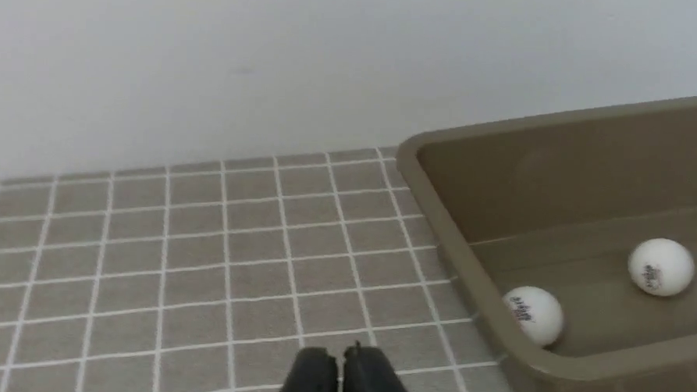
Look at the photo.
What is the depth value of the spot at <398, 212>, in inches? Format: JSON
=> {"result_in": 22.8}
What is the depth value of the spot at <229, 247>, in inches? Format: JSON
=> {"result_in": 21.3}
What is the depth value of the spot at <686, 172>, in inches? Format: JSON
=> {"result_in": 22.0}
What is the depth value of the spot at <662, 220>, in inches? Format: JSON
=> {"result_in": 22.3}
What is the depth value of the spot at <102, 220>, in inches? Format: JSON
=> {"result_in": 22.3}
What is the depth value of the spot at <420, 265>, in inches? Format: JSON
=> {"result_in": 20.7}
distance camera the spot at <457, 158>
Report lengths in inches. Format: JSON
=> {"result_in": 19.8}
